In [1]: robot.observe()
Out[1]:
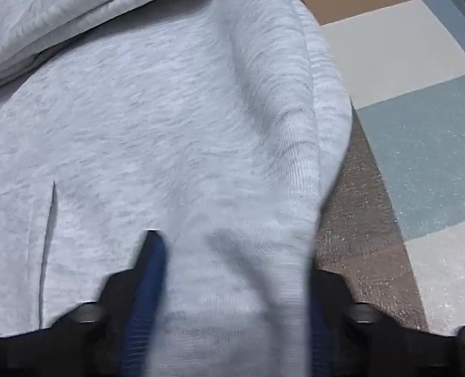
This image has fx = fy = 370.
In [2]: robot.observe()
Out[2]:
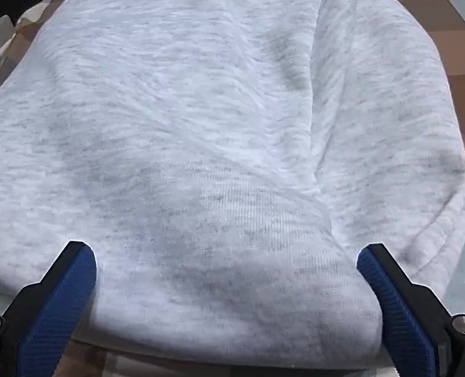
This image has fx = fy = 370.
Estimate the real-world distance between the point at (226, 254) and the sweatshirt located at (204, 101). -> Approximately 7.7 cm.
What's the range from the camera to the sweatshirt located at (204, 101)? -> Approximately 16.2 cm.
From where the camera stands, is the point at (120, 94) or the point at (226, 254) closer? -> The point at (226, 254).
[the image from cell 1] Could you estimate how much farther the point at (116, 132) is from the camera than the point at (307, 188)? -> Approximately 6.5 cm.
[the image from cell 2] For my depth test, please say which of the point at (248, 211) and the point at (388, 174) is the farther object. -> The point at (388, 174).
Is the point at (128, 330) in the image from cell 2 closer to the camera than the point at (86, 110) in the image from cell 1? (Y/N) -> Y.
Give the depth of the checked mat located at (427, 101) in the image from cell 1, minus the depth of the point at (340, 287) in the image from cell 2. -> 3.5 cm.
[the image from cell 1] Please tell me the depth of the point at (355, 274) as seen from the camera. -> Approximately 12.0 cm.
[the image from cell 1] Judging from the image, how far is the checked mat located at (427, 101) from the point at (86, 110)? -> Approximately 18.2 cm.
